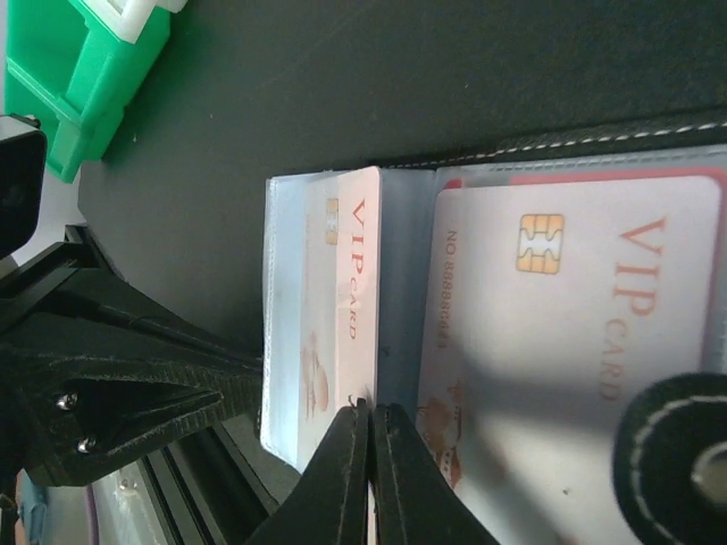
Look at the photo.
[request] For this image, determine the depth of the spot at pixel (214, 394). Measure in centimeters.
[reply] 16.1 centimeters or so.
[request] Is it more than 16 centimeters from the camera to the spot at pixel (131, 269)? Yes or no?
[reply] Yes
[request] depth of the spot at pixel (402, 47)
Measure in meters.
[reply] I'd say 0.126 meters.
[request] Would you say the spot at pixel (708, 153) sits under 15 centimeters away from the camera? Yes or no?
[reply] Yes
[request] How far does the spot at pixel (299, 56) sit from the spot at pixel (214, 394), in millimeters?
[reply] Close to 131 millimeters.
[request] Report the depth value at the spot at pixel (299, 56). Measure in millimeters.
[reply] 169 millimeters from the camera.
